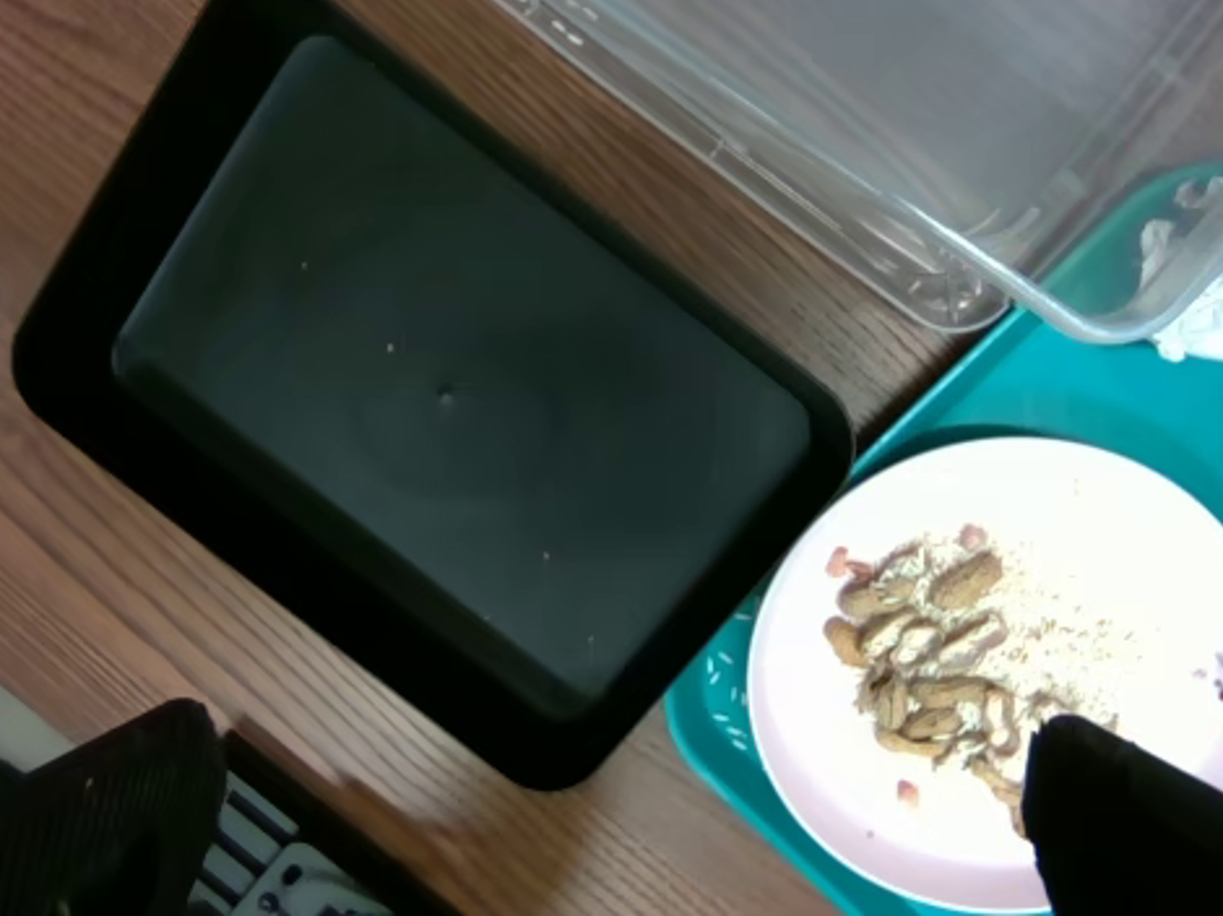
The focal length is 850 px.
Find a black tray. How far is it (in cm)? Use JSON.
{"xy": [378, 360], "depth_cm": 33.5}
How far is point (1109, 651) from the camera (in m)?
0.312
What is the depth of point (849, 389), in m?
0.320
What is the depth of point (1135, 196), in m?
0.290
